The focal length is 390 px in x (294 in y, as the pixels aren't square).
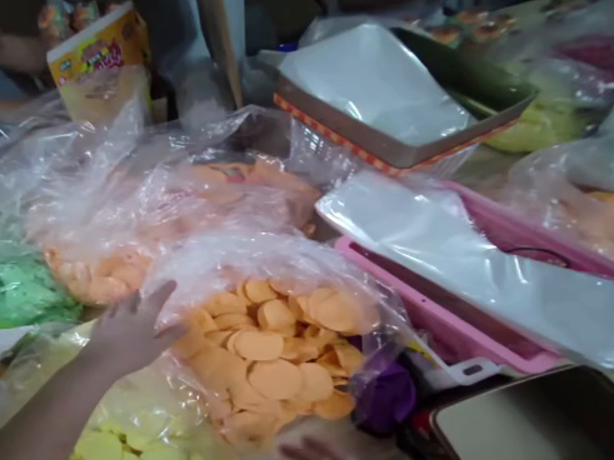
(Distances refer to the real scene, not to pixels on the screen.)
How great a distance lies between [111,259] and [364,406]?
44.5cm

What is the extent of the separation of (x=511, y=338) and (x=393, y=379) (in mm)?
150

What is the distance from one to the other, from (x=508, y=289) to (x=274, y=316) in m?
0.265

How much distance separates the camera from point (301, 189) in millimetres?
634

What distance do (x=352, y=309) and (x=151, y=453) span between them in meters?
0.334

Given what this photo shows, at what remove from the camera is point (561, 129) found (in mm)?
928

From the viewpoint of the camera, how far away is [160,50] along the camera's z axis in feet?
3.374

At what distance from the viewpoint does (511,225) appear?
57.7 cm

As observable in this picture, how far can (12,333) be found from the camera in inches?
15.14

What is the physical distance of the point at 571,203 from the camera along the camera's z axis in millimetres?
724

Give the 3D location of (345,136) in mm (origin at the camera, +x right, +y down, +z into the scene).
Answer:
(43, -154, 579)

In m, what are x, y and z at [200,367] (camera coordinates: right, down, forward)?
(-0.119, 0.206, 0.406)

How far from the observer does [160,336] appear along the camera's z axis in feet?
1.230

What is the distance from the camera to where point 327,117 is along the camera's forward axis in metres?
0.588

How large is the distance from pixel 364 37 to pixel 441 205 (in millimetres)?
337

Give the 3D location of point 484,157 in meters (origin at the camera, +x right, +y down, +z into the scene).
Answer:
(0.325, -0.171, 0.892)

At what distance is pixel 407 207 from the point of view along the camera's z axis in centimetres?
56.2
